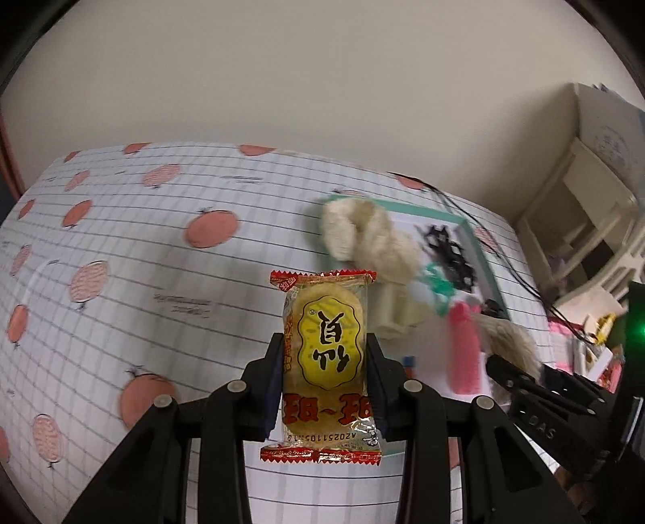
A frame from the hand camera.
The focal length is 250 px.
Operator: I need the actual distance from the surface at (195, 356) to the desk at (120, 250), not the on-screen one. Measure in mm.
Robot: 182
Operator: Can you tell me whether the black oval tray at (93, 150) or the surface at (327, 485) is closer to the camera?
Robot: not in this picture
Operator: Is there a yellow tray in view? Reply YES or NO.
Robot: NO
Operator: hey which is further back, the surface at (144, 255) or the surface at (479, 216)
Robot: surface at (479, 216)
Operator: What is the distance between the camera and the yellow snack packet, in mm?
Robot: 102
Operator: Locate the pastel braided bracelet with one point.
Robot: not in this picture
